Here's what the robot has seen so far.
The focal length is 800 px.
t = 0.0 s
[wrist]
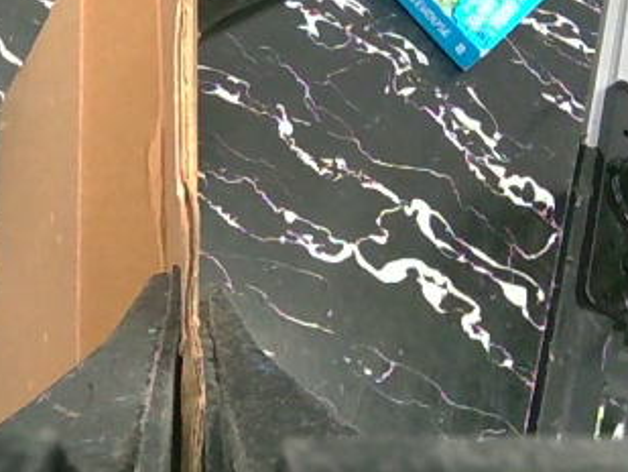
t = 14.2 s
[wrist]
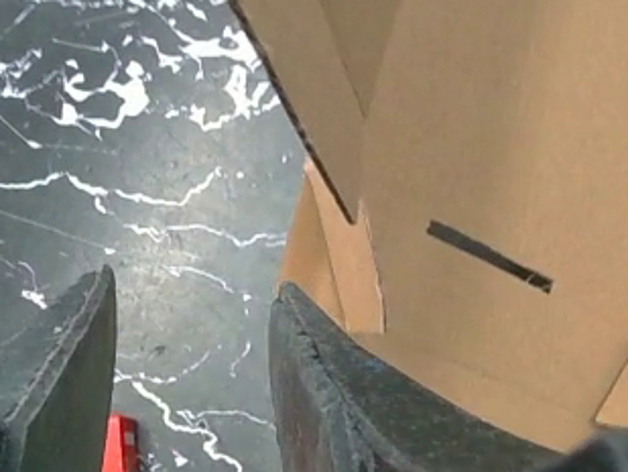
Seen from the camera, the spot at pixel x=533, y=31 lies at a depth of 233 millimeters.
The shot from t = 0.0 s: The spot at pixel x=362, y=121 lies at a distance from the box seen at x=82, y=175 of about 290 millimeters.
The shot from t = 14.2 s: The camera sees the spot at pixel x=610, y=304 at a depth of 249 millimeters.
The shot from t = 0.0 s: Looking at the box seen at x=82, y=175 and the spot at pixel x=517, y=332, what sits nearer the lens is the box seen at x=82, y=175.
